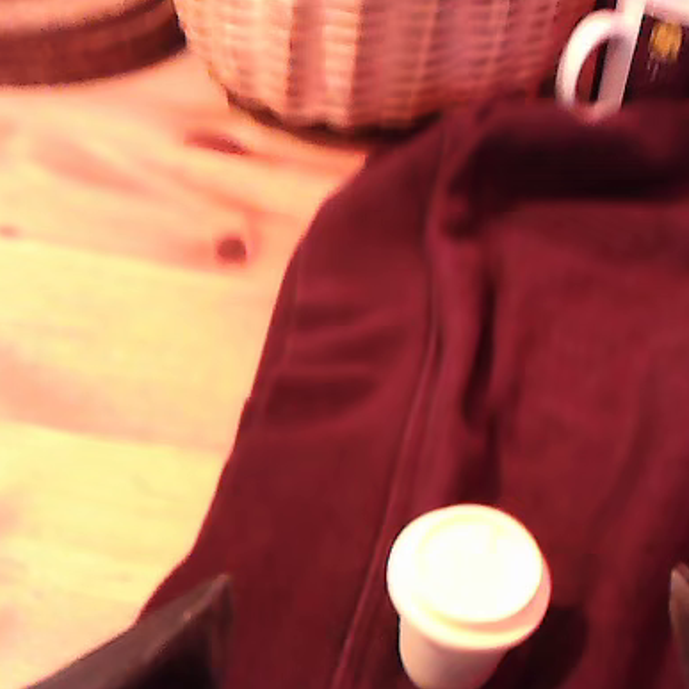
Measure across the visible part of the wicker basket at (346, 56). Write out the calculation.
Actual span ~ 18.0 cm
Opposite edges: (200, 56), (558, 56)
Apparent span = 558 - 200 = 358 px
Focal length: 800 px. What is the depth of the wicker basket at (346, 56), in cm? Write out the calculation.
Distance = focal length * actual span / apparent span = 800 * 18.0 / 358 = 40.2 cm
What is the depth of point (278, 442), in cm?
25.5
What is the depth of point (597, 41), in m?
0.387
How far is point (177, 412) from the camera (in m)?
0.268
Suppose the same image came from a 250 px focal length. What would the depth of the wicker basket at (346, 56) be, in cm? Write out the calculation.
Distance = focal length * actual span / apparent span = 250 * 18.0 / 358 = 12.6 cm
